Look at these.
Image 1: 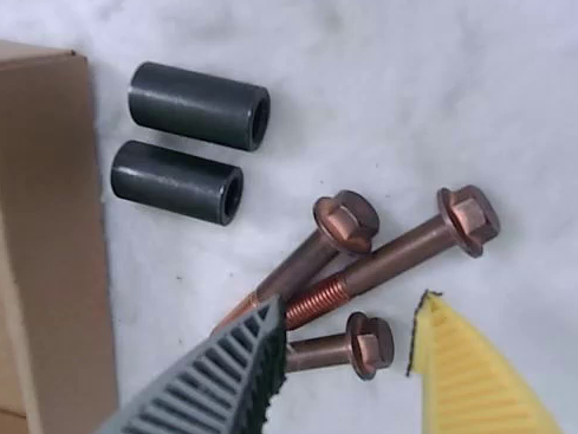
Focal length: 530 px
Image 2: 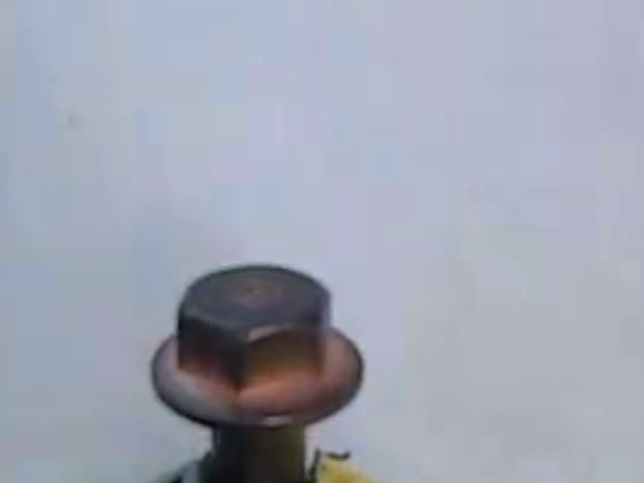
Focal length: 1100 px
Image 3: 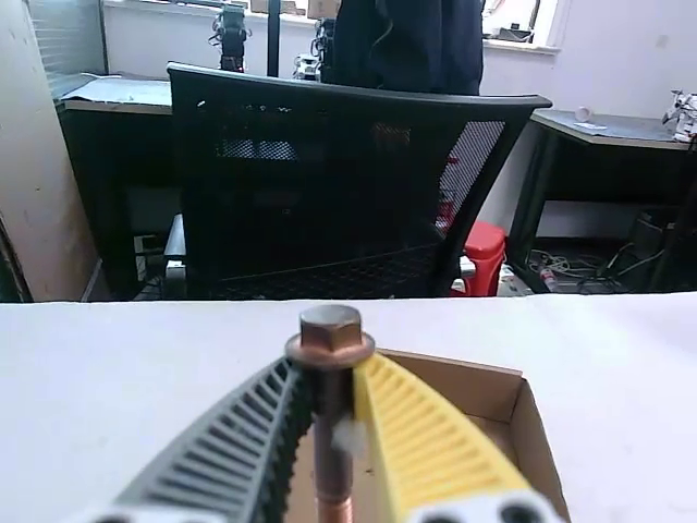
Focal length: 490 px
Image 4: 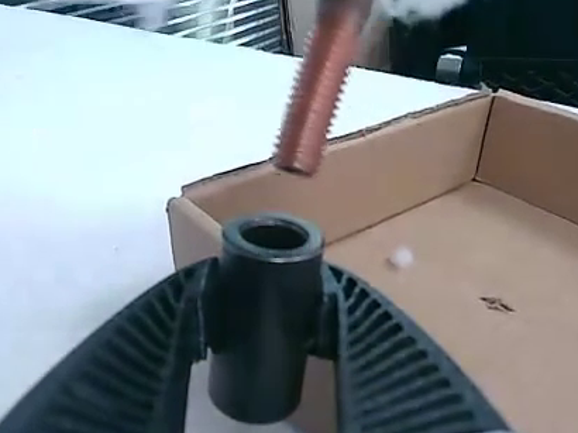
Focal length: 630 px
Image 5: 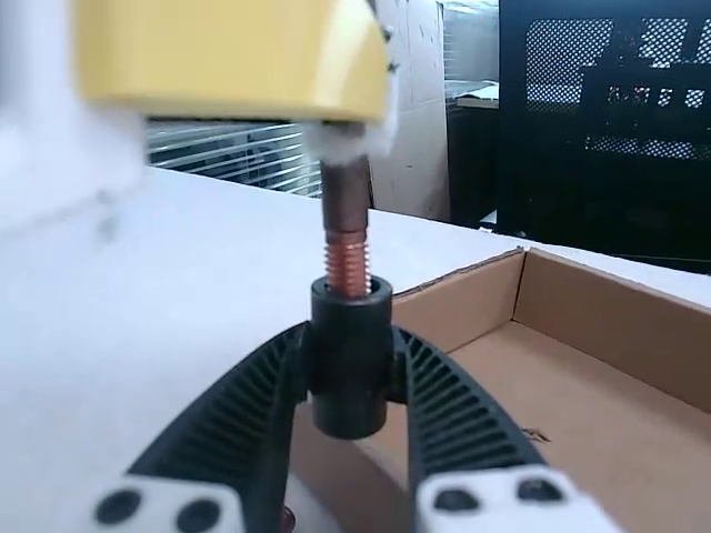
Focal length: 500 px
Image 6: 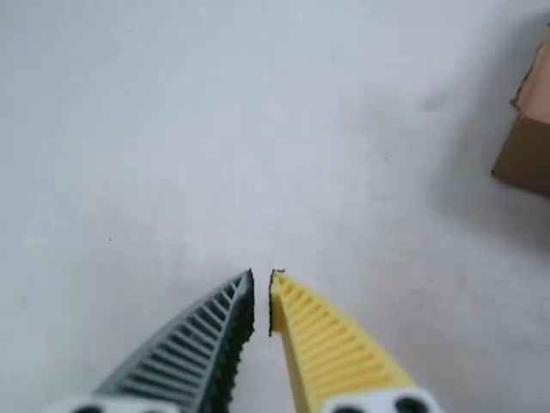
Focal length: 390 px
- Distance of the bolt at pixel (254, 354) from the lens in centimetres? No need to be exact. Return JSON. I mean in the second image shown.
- {"answer_cm": 11}
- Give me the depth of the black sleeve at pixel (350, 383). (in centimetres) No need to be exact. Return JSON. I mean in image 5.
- {"answer_cm": 12}
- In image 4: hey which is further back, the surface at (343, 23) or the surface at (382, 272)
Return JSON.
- {"answer": "surface at (382, 272)"}
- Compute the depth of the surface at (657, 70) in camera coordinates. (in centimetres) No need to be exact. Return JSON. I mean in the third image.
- {"answer_cm": 195}
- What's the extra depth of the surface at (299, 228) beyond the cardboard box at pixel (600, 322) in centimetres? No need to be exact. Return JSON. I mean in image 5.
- {"answer_cm": 19}
